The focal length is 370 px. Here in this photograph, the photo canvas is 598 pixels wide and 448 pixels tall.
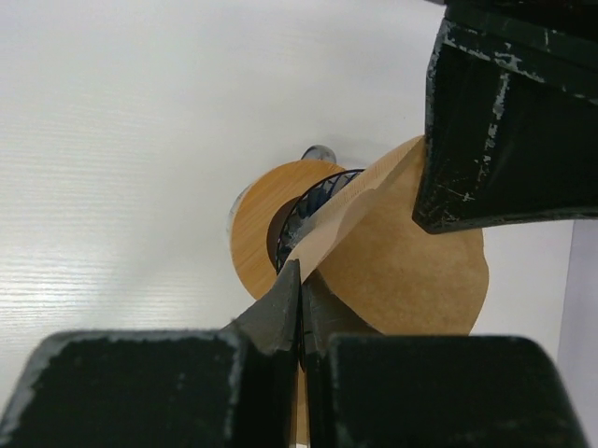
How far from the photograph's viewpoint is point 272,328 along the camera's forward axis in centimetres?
8.0

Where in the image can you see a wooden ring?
[262, 219]

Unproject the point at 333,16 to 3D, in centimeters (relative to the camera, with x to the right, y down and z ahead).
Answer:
(3.0, -21.4, 36.9)

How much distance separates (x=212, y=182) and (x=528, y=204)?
286mm

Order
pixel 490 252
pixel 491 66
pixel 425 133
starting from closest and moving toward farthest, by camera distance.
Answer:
pixel 491 66, pixel 425 133, pixel 490 252

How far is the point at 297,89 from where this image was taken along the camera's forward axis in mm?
363

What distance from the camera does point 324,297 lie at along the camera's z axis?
100 millimetres

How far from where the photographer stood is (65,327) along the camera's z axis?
0.317 m

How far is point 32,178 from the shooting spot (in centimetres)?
30.2

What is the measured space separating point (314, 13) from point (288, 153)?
143mm

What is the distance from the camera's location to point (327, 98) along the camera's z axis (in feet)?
1.227

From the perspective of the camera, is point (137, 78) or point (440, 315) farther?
point (137, 78)

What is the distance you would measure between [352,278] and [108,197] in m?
0.254

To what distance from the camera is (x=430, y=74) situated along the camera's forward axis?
0.106 meters

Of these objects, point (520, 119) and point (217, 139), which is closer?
point (520, 119)

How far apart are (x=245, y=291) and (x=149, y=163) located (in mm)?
150

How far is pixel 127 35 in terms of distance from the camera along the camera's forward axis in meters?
0.315

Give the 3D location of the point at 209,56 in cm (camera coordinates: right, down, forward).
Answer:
(-8.7, -15.8, 33.6)
